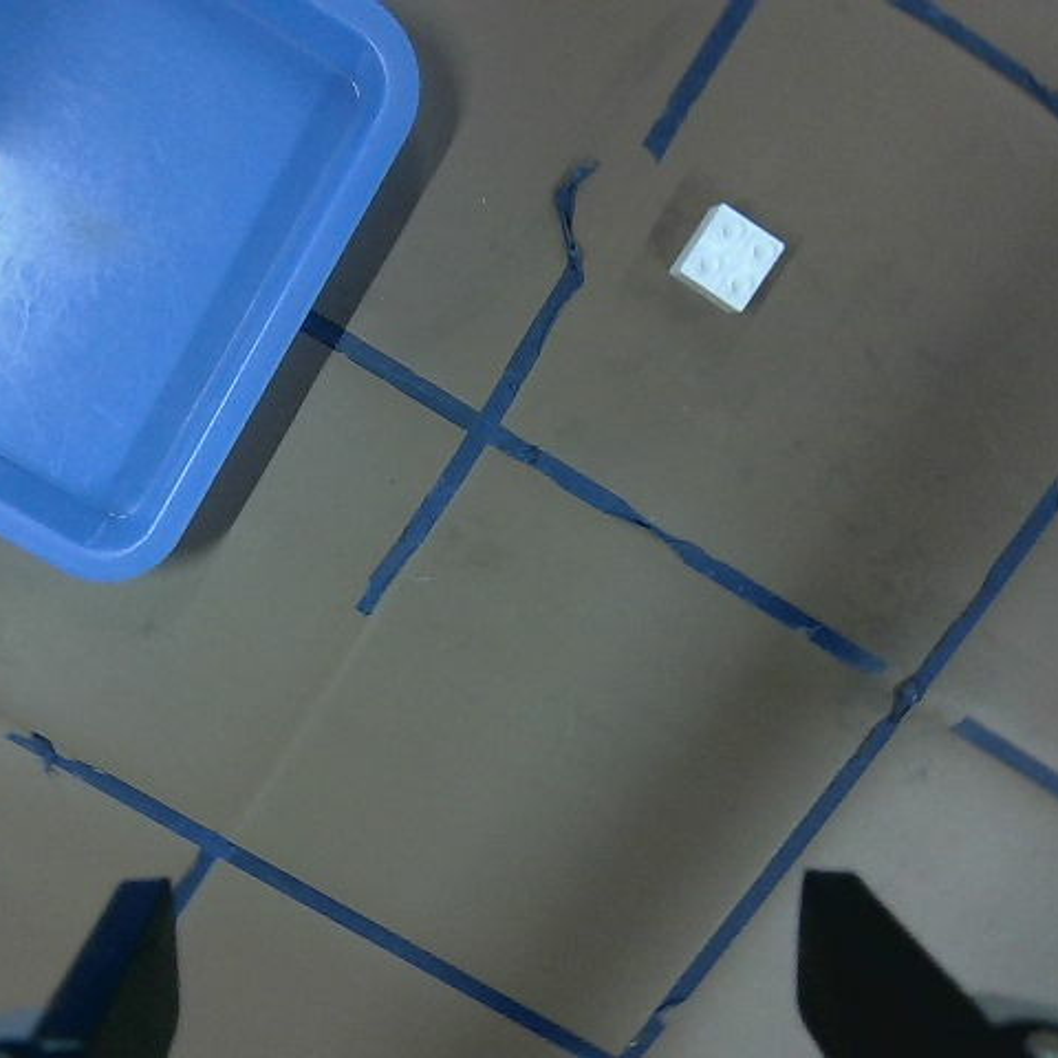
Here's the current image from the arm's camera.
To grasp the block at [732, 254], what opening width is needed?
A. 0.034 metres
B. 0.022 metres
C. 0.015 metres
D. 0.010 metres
A
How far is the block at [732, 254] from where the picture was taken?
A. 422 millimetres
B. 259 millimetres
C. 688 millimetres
A
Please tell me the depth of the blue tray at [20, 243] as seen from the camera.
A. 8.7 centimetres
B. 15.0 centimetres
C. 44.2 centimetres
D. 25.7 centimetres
C
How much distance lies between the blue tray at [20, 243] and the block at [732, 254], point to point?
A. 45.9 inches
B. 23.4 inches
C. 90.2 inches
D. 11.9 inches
D
